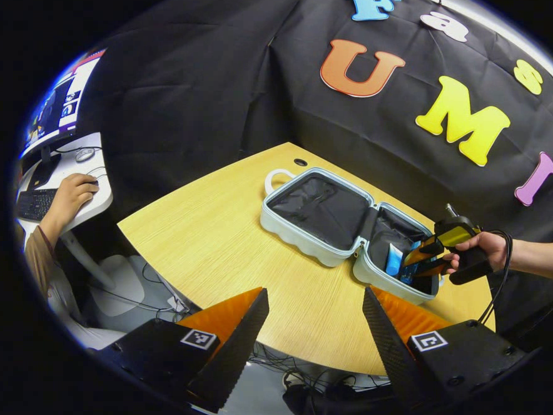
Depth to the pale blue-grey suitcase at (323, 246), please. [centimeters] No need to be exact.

31 cm.

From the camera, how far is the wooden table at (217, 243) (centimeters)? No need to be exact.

About 34 cm from the camera.

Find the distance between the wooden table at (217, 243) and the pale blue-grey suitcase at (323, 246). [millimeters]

I'd say 188 mm.

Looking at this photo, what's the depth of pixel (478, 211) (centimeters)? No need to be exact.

Roughly 50 cm from the viewpoint.

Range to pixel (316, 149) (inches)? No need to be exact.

Around 31 in.

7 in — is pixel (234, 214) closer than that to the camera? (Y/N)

N

